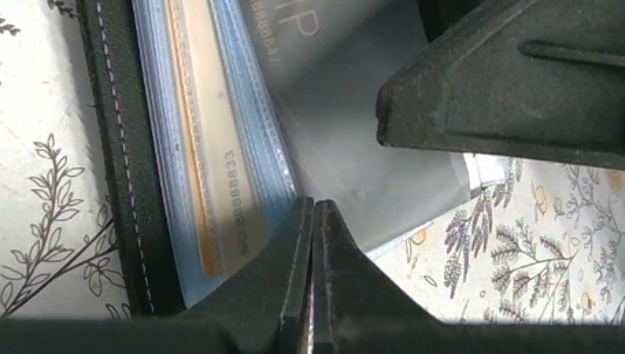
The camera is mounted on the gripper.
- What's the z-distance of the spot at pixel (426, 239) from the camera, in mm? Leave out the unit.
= 208
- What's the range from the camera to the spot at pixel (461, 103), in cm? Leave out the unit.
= 12.1
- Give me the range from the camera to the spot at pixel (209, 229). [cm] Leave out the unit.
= 13.2
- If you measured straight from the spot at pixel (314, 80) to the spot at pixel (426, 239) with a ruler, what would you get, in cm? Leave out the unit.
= 8.7
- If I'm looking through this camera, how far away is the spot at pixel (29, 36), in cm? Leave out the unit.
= 11.8
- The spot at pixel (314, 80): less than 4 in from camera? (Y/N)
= N
